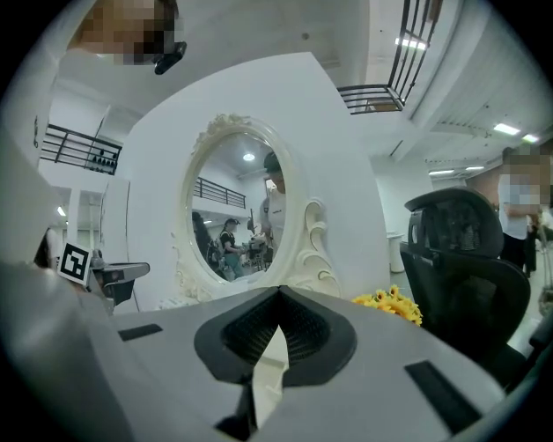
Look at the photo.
the surface at <252, 334> camera depth	6.9cm
nearest pick (the surface at <190, 261>, the surface at <264, 299>)	the surface at <264, 299>
farther of the surface at <201, 196> and the surface at <340, 112>	the surface at <201, 196>
